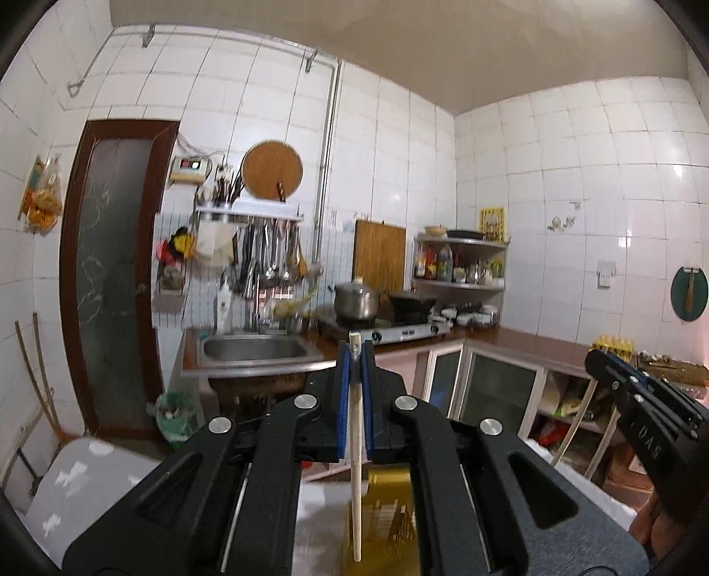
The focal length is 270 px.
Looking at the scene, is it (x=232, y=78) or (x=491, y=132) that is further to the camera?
(x=491, y=132)

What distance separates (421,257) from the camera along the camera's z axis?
6.664 feet

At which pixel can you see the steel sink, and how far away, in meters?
(255, 350), 1.104 meters

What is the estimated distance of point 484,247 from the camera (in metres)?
1.93

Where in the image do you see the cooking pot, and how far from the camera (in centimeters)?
(356, 301), 134.1 centimeters

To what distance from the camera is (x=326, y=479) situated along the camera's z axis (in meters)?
1.11

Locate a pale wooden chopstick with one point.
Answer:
[356, 447]

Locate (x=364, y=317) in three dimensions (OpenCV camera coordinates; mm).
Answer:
(47, 175, 1356)

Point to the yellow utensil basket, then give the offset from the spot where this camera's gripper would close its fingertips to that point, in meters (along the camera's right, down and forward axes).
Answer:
[390,514], offset (0.045, 0.255, 0.118)

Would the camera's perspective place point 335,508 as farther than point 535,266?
No

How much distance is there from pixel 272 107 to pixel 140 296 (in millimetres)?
1322

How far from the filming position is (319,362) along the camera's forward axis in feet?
3.42

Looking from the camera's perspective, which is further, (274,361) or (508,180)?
(508,180)

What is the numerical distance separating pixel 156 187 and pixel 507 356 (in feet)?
6.87

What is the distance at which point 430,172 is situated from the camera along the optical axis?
2102 mm

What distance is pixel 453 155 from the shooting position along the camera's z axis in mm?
2272

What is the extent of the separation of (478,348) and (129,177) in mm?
2197

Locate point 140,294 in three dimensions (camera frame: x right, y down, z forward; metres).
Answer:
(-1.115, 0.064, 1.107)

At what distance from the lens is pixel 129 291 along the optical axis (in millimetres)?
1074

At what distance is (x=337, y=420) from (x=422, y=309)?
4.988 ft

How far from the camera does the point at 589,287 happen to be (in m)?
1.31
